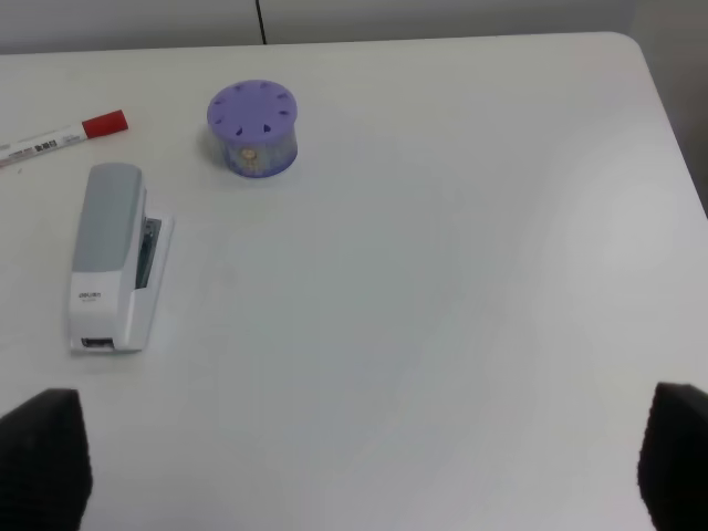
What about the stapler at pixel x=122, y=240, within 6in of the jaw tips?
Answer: nope
